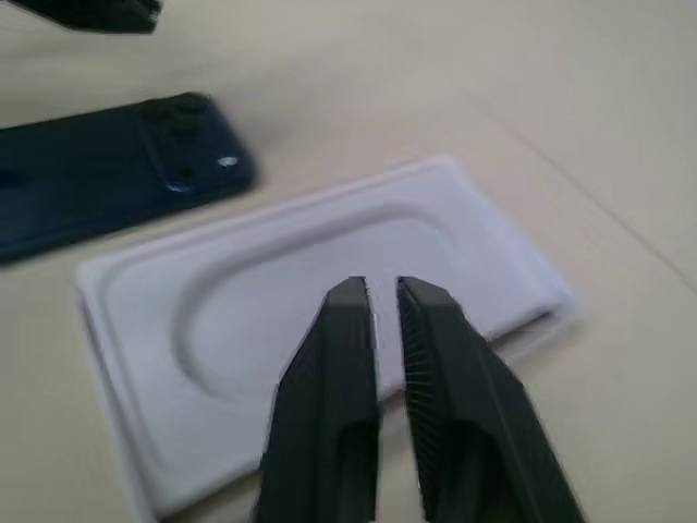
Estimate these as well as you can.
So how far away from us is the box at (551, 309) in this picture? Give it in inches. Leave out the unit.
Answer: 7.1
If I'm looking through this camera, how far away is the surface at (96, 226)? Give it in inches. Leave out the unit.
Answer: 7.2
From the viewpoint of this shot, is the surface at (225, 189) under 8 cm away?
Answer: no
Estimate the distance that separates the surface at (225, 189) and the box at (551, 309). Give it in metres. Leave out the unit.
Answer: 0.156
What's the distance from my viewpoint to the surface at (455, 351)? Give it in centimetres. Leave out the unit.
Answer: 6.9
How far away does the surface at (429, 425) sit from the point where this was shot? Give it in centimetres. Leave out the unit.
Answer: 6.3
